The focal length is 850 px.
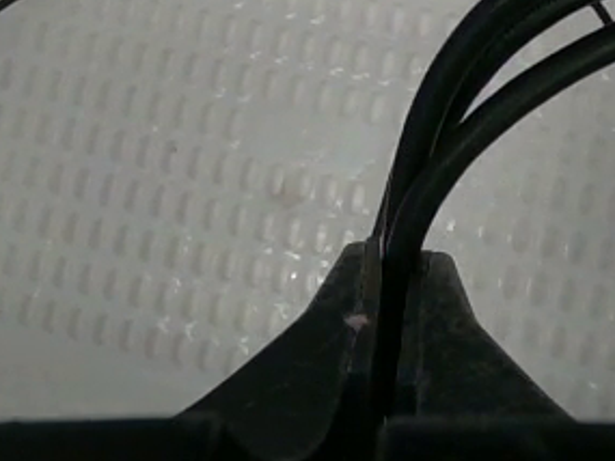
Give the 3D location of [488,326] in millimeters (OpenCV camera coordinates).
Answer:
(59, 31, 273)

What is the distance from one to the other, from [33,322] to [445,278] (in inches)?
8.71

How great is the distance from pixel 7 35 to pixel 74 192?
62mm

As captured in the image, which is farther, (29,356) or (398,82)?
(29,356)

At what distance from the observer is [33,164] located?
0.311m

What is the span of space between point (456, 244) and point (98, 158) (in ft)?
0.420

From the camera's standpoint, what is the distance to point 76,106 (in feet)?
1.010

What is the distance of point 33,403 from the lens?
1.023 feet

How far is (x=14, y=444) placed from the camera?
37 millimetres

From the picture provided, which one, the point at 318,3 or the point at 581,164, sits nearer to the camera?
the point at 581,164

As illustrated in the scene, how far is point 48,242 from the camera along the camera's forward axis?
12.21 inches

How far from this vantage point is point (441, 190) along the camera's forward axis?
0.125 meters

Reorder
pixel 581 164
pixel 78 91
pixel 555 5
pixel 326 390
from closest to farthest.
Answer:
1. pixel 326 390
2. pixel 555 5
3. pixel 581 164
4. pixel 78 91

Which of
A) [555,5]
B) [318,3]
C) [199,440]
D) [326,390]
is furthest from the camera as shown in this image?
[318,3]

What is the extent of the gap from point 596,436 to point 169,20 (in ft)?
0.935

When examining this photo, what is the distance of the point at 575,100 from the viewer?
0.267 metres

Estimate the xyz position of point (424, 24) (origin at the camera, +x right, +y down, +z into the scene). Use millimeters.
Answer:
(39, -69, 278)

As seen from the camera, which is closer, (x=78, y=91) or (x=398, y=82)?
(x=398, y=82)

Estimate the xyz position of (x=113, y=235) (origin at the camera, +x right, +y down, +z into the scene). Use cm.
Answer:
(-6.6, 0.1, 30.4)

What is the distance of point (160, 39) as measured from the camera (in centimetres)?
30.0

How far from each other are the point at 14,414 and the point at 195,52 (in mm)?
140

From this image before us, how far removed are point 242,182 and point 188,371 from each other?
0.218 feet

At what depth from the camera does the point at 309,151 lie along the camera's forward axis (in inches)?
11.33
